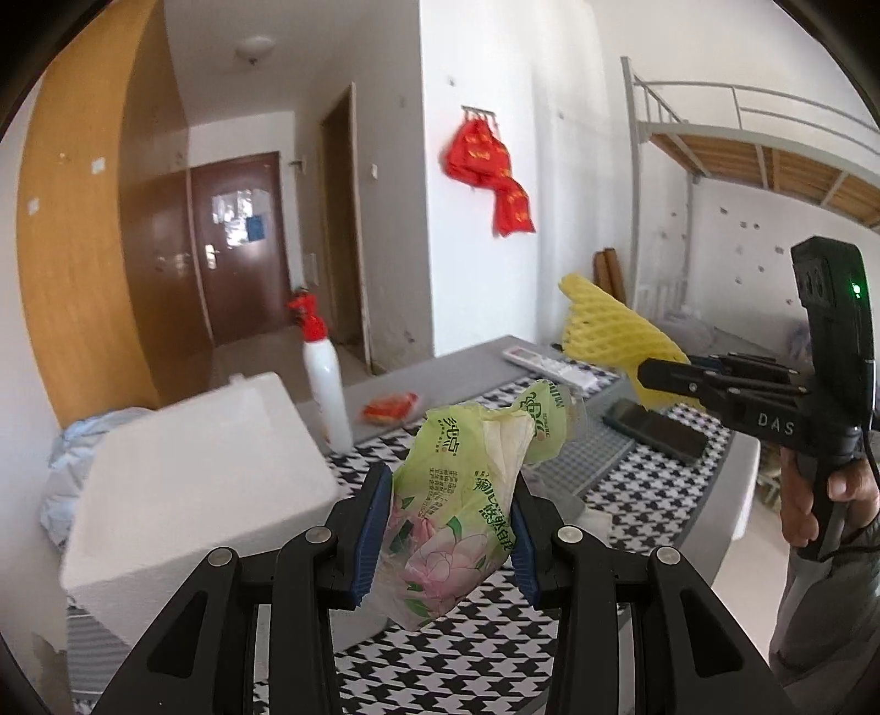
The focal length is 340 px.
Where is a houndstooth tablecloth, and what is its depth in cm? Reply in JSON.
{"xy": [468, 660], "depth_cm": 18.7}
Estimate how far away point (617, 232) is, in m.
2.127
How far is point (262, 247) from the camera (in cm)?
307.4
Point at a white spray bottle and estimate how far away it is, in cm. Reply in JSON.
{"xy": [326, 380], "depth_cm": 37.3}
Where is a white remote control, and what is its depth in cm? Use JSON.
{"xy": [545, 360], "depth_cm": 59.8}
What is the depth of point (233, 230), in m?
2.804
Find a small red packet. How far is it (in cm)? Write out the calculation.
Position in the image: (389, 407)
Endpoints: (362, 418), (416, 403)
Span in the image = √((416 − 362)² + (418 − 403)²) = 56 px
Actual span ≈ 8.1 cm
Distance from the camera = focal length × actual span ÷ span in the image = 340 × 8.1 ÷ 56 = 49.2 cm
